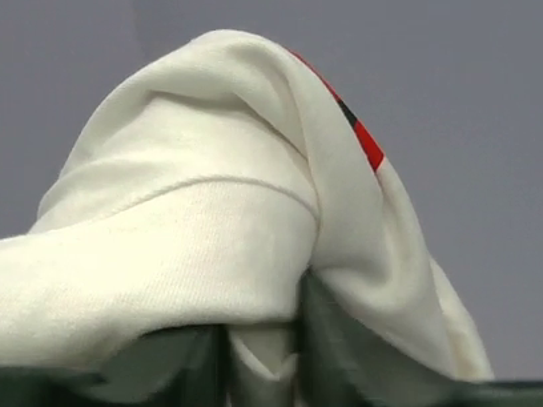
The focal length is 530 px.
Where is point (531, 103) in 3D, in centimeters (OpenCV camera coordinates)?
(24.7, -9.5, 49.8)

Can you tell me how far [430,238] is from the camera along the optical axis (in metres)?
0.644

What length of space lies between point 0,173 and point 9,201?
0.053 metres

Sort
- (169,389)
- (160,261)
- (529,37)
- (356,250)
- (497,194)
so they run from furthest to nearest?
(497,194), (529,37), (356,250), (160,261), (169,389)

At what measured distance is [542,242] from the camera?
54.0 centimetres

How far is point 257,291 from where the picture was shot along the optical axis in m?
0.108

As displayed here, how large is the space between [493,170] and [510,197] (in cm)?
3.3

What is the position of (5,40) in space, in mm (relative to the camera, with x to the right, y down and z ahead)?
(-384, -236, 757)

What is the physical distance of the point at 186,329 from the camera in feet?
0.323

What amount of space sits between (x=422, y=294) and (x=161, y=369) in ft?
0.276

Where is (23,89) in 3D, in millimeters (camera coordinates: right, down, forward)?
(-381, -174, 801)

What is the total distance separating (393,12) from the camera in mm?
559

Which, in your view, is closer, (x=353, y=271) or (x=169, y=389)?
(x=169, y=389)

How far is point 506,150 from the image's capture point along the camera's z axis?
1.737ft

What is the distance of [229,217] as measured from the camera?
112mm

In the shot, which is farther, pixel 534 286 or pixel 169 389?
pixel 534 286

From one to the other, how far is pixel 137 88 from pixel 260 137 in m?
0.034

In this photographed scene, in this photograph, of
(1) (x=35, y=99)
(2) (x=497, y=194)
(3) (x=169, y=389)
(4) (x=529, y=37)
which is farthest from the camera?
(1) (x=35, y=99)

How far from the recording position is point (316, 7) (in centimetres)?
62.7

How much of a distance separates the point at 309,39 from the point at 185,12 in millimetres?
244

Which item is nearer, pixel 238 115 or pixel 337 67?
pixel 238 115

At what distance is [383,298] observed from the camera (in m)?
0.134

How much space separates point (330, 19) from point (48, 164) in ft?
1.762
